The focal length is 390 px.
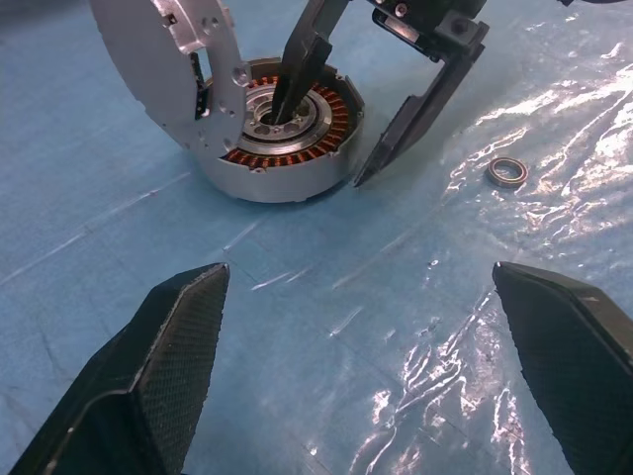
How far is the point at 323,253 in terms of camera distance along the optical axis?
0.597 ft

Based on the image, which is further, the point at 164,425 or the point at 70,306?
the point at 70,306

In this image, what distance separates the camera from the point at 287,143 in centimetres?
19.1

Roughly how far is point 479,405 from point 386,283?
2.30 inches

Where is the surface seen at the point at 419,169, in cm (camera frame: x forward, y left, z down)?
(21.0, -5.6, -3.8)

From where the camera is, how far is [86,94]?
0.922 ft

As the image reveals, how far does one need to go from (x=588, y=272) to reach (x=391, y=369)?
3.85 inches

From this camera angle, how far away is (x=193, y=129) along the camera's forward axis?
0.176 meters

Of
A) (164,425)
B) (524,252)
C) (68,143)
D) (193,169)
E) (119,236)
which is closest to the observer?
(164,425)

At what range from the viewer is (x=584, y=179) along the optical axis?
198 millimetres

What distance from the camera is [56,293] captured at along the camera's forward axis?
179 millimetres

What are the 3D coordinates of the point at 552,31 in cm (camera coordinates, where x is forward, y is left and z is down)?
(28.5, -17.5, -15.6)

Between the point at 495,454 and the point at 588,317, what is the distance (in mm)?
84

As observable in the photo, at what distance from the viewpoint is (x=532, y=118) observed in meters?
0.230

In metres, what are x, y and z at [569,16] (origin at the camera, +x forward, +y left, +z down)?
(0.297, -0.196, -0.174)

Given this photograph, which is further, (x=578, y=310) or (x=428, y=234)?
(x=428, y=234)

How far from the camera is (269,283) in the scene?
0.571 ft

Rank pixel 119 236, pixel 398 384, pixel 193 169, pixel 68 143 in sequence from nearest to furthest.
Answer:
pixel 398 384 → pixel 119 236 → pixel 193 169 → pixel 68 143

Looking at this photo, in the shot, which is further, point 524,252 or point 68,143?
point 68,143

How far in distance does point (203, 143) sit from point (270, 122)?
0.040m

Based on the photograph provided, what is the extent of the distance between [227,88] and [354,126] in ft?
0.241

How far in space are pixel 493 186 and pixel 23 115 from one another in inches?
12.37

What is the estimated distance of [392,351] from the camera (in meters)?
0.152
